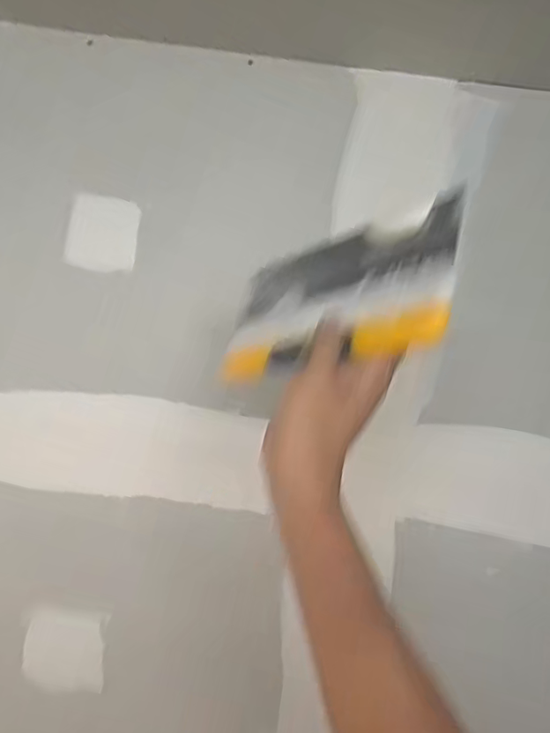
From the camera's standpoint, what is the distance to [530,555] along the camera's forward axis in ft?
2.601

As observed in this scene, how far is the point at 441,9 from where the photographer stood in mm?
957

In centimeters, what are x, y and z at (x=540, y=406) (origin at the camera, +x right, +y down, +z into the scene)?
(39.2, 5.9, 83.2)

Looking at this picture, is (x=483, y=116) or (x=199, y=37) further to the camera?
(x=199, y=37)

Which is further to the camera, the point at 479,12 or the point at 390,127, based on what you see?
the point at 479,12

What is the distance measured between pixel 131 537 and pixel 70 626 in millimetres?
169

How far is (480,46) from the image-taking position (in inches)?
37.49

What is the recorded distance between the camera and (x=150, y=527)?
3.188 feet

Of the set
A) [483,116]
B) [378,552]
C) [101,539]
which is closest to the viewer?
[483,116]

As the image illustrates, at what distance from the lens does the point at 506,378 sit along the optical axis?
87.6 cm

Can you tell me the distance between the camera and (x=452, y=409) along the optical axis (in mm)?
920

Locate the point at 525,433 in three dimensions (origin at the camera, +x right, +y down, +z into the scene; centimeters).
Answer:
(37.2, 9.9, 83.8)

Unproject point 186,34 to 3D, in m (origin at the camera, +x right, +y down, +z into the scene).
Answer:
(-0.160, -0.599, 1.019)

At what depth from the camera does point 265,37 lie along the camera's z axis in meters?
1.039

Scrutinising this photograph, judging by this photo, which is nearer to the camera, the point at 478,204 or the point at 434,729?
the point at 434,729

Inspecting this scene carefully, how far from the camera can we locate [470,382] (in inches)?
35.87

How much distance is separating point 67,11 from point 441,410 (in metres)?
0.876

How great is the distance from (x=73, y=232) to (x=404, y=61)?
666 mm

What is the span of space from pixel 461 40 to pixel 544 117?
0.677 ft

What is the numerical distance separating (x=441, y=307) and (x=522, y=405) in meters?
0.555

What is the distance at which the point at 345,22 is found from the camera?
101.3cm

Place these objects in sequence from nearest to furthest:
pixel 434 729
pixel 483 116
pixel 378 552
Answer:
1. pixel 434 729
2. pixel 483 116
3. pixel 378 552

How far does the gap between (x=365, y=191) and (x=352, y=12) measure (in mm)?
435
